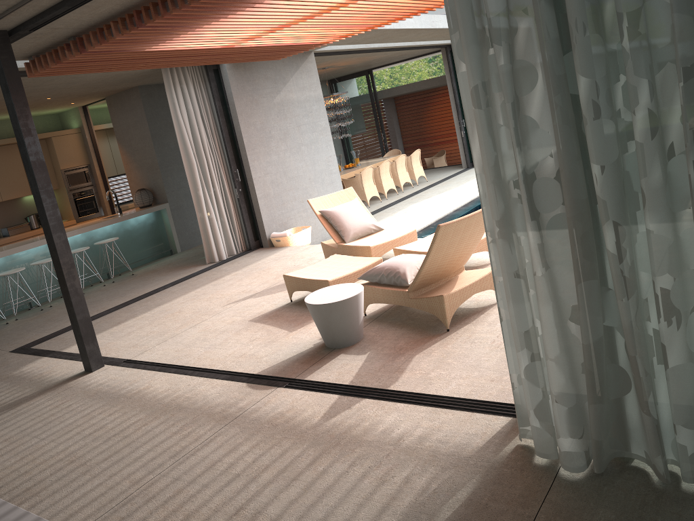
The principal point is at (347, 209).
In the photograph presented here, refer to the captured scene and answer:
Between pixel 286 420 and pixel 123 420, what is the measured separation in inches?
50.3

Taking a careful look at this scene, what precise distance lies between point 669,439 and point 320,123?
8712mm

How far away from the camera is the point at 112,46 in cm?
551

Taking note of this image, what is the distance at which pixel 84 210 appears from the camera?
37.4 ft

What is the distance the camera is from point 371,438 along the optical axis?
319 cm

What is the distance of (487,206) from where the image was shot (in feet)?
8.76

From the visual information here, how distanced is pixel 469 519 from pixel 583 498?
1.52 feet

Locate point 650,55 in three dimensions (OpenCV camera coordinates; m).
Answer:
(1.07, -0.54, 2.10)

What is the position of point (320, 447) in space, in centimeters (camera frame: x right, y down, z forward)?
(-14, 127, 321)

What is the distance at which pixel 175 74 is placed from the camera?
28.3 ft

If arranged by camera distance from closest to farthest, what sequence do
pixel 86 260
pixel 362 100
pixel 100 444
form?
pixel 100 444
pixel 86 260
pixel 362 100

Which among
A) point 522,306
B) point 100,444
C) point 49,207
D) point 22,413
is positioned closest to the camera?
point 522,306

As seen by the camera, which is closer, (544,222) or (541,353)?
(544,222)

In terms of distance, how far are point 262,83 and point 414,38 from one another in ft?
13.3

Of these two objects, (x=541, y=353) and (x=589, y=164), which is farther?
(x=541, y=353)

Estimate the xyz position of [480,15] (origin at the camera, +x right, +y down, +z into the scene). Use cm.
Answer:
(54, -79, 243)

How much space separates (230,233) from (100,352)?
3982 millimetres

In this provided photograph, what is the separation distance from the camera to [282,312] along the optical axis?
583 centimetres

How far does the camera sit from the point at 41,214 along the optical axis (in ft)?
16.6

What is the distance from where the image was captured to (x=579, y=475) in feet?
8.35

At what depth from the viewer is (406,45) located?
13.3 metres

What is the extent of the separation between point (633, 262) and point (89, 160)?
36.5 ft
